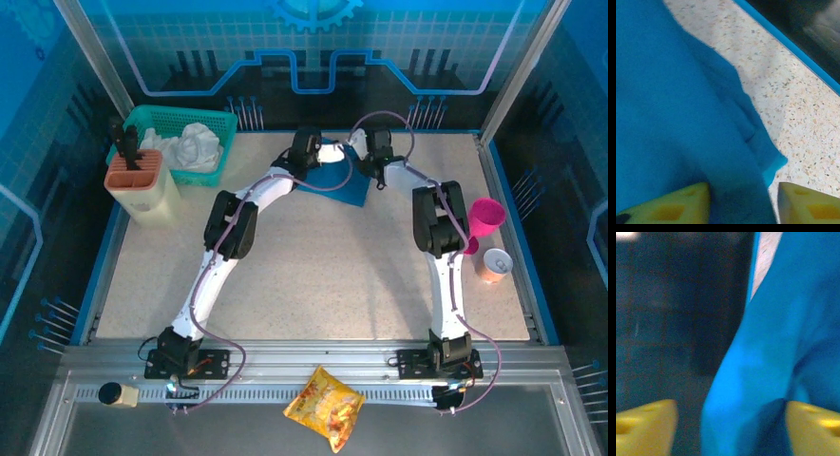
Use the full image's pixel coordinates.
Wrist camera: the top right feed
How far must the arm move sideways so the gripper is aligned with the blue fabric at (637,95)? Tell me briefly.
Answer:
My estimate is 0.052 meters left.
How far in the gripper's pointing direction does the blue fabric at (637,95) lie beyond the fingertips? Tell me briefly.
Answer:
0.023 meters or so.
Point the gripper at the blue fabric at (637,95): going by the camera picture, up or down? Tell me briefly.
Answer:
Up from the camera's view.
